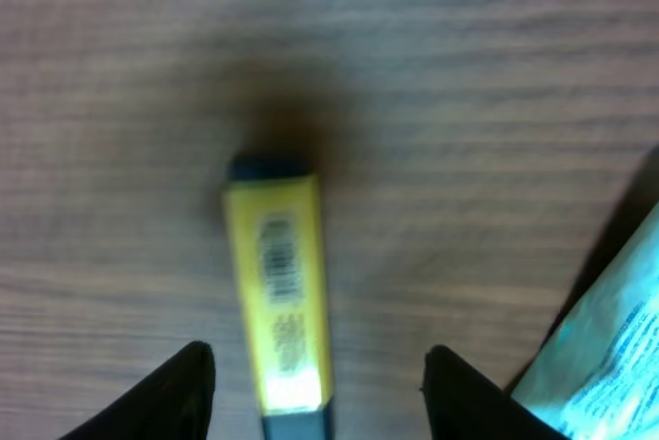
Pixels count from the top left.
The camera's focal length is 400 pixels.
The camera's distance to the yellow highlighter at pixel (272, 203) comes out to 0.104 m.
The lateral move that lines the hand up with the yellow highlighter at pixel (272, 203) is 0.013 m left.
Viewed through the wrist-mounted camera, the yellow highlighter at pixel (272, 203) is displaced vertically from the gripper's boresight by 0.032 m up.
